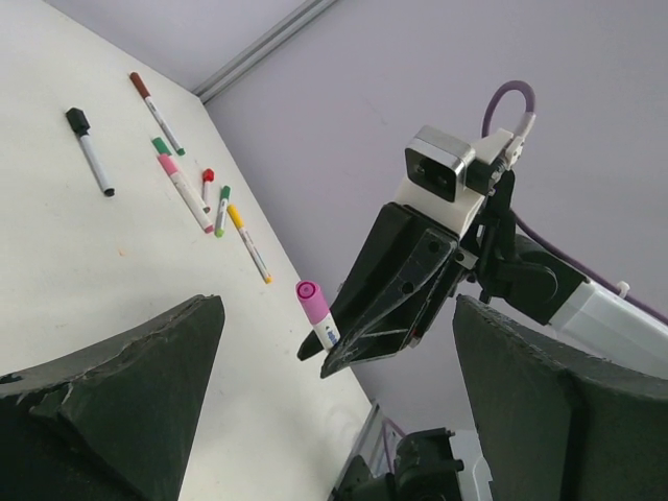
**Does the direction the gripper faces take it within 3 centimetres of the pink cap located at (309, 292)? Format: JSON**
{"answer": false}

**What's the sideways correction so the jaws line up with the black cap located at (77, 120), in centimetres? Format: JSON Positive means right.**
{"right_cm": -27.0}

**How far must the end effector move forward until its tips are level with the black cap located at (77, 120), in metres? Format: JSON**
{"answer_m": 0.290}

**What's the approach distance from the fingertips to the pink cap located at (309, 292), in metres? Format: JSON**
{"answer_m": 0.032}

